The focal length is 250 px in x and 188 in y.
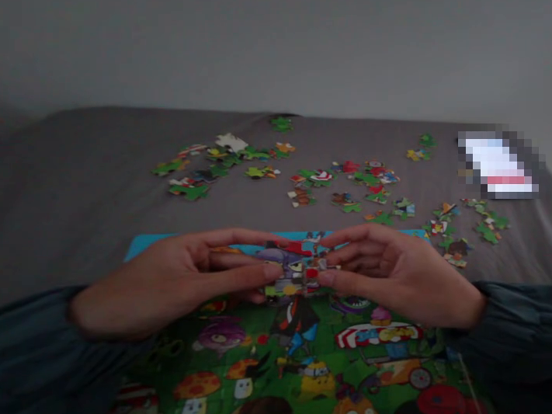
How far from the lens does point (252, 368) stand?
18.2 cm

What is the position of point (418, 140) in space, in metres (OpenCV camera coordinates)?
(0.219, -0.142, 0.365)

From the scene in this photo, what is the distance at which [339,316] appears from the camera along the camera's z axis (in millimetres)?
200

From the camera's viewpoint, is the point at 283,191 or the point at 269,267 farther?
the point at 283,191

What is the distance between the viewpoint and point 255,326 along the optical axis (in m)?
0.206

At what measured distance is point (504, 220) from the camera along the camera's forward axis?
254mm

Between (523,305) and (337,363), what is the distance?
15.2 centimetres

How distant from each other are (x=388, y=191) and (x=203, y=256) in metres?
0.231

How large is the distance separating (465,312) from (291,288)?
124 millimetres

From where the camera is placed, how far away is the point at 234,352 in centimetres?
19.4

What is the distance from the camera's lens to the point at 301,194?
1.004ft

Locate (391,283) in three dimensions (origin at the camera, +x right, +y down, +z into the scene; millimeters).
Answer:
(74, 68, 146)

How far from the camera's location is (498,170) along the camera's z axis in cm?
30.9

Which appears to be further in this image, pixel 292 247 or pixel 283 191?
pixel 283 191

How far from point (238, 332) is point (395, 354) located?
0.436ft

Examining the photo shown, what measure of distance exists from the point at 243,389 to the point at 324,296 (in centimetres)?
10.3

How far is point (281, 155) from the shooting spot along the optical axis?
0.354 metres

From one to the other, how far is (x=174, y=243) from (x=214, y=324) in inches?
3.90

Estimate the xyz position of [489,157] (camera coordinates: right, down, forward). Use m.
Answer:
(0.328, -0.109, 0.331)

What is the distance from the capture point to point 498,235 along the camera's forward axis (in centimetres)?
24.1

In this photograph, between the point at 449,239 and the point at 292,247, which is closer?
the point at 292,247
